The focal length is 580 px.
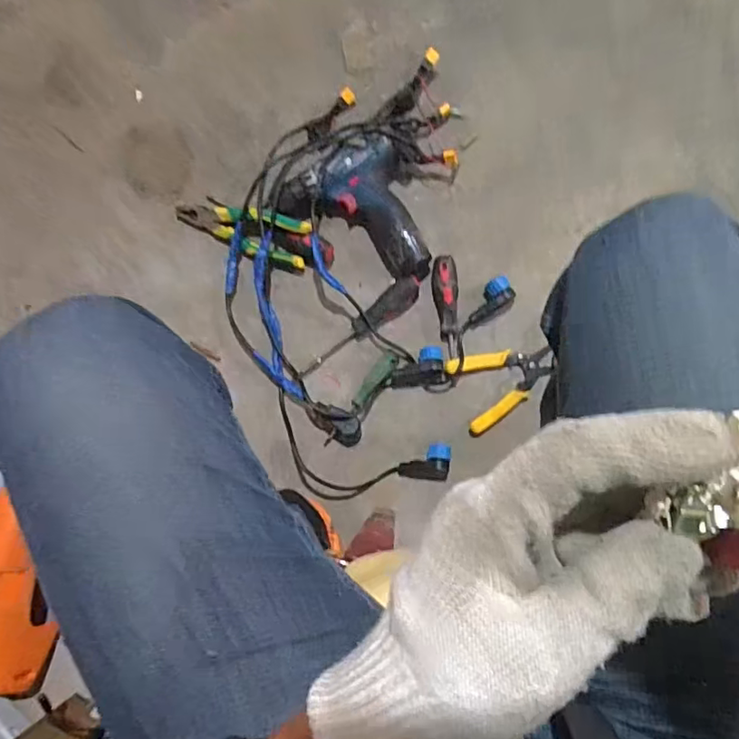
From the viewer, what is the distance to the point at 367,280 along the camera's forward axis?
2.690 feet

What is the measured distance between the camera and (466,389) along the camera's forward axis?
2.626 ft

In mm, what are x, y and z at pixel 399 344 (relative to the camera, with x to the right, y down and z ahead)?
(42, -33, 791)

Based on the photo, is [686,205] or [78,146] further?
[78,146]

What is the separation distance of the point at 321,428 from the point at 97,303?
18.62 inches

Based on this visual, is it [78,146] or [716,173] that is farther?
[78,146]

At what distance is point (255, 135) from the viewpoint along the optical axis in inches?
33.79

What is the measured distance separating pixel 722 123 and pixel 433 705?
0.838 m

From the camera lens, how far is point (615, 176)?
0.752 meters

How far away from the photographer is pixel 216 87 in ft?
2.830

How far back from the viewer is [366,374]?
31.22 inches

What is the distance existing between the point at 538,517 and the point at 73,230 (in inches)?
34.88

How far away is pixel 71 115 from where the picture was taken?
2.873ft

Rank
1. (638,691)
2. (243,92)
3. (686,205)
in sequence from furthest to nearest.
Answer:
(243,92) > (686,205) > (638,691)

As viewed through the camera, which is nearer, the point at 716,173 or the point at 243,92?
the point at 716,173

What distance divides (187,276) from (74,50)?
1.212 feet

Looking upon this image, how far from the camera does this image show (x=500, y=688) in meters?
0.177

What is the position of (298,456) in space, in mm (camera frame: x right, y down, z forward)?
(-97, 122, 791)

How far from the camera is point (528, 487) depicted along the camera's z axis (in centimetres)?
17.9

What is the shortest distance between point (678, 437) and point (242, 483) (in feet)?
0.782

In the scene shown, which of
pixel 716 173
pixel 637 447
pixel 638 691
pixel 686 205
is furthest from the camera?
pixel 716 173

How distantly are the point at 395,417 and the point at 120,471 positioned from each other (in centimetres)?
54.4

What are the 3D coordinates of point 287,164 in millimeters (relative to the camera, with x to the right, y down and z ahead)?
(-111, -279, 814)
